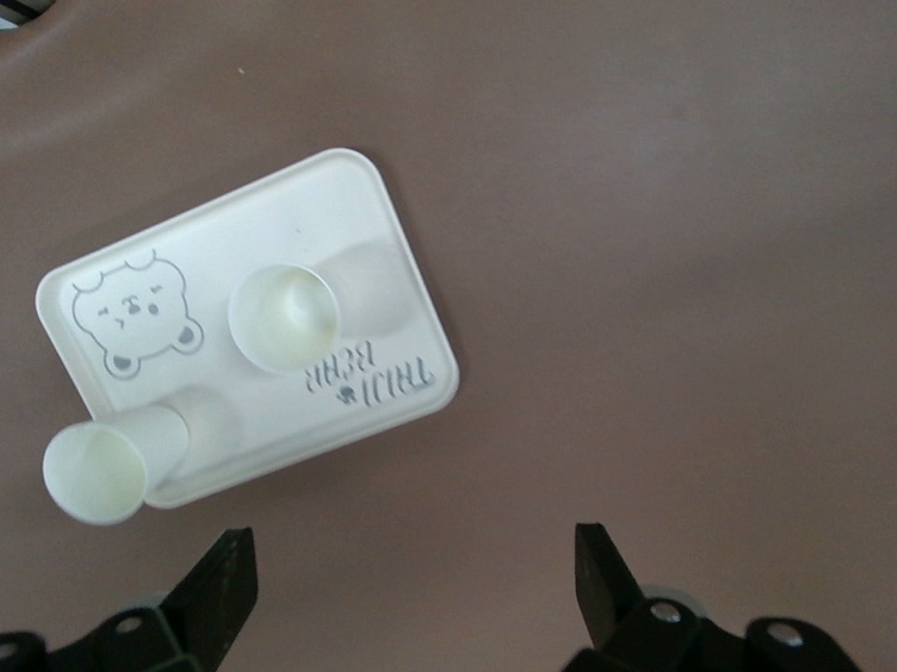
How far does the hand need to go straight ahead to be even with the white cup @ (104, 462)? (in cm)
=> 21.5 cm.
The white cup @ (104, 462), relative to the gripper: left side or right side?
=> Left.
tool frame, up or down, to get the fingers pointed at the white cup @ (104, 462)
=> Down.
